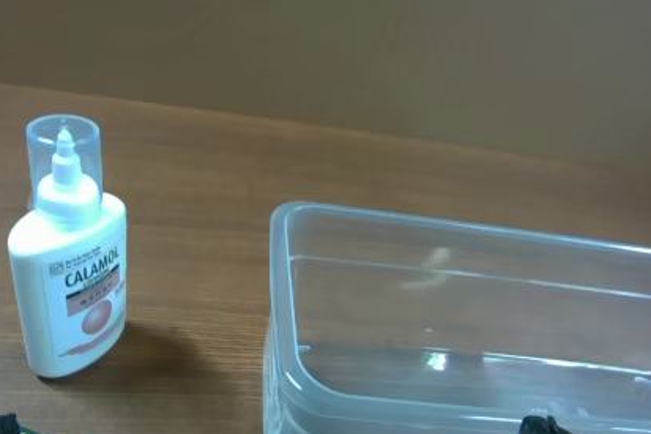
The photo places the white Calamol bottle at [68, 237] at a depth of 22.9 centimeters.
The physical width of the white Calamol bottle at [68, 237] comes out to 5.7 centimeters.
